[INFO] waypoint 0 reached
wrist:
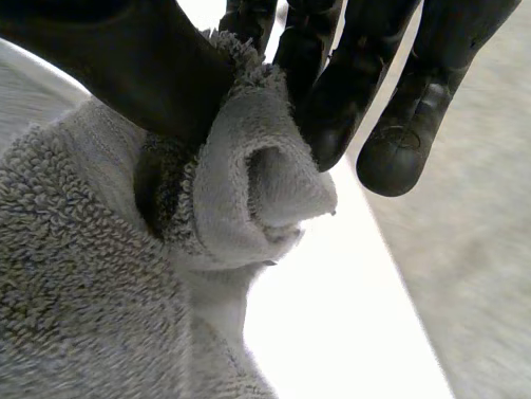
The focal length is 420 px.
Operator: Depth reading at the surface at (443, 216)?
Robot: About 0.607 m
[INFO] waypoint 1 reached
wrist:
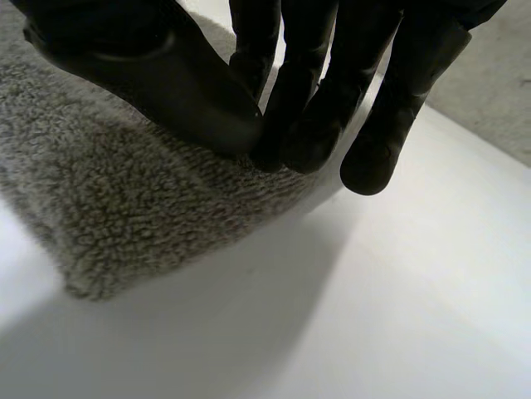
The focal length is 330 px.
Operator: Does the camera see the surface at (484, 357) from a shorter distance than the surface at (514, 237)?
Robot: Yes
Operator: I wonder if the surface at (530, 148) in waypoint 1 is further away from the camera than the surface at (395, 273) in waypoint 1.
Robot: Yes
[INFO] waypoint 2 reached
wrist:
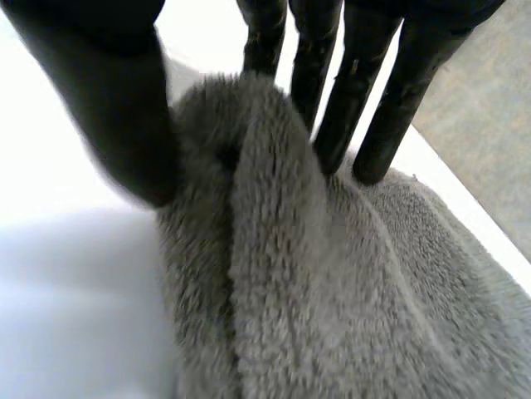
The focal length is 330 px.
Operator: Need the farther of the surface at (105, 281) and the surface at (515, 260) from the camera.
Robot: The surface at (515, 260)
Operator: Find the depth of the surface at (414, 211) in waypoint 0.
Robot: About 0.632 m
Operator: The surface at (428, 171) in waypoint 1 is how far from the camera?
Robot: About 0.318 m
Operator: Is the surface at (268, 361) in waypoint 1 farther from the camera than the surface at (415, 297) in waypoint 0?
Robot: No
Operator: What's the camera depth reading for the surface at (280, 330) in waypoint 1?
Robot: About 0.123 m
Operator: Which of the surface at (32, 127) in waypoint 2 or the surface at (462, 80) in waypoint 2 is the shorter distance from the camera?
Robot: The surface at (32, 127) in waypoint 2
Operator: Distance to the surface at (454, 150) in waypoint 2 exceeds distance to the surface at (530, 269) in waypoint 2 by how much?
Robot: About 0.185 m
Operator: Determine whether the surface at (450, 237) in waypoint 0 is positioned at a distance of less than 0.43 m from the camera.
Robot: No
